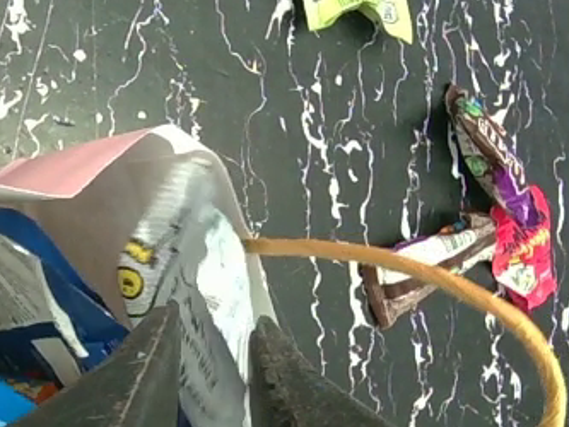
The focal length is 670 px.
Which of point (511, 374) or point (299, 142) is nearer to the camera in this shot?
point (299, 142)

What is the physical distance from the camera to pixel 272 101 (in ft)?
1.47

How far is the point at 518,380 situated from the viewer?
0.60 meters

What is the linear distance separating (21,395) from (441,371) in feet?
1.19

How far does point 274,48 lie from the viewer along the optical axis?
1.476ft

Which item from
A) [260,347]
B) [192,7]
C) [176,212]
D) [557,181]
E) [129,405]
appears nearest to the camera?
[129,405]

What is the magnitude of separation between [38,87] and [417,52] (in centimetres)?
29.7

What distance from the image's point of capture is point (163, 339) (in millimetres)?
125

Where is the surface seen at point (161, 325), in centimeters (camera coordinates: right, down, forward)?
(-2.4, 2.2, 12.9)

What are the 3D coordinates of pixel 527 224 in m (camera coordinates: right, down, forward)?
(0.195, 0.010, 0.563)

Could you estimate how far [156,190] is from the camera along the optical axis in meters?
0.19

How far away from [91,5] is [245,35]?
4.08 inches

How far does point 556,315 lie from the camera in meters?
0.63

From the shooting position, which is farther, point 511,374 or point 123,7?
point 511,374

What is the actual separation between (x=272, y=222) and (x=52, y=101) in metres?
0.16

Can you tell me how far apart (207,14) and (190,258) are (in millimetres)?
269

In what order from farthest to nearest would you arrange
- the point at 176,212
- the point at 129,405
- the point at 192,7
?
the point at 192,7, the point at 176,212, the point at 129,405

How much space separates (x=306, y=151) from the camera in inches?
18.31

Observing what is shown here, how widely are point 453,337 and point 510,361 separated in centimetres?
7.8

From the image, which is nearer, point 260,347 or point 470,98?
point 260,347

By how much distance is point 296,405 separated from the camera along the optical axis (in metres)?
0.09

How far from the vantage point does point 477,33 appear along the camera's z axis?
0.57 metres

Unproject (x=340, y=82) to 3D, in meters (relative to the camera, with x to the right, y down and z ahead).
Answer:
(0.039, -0.092, 0.483)
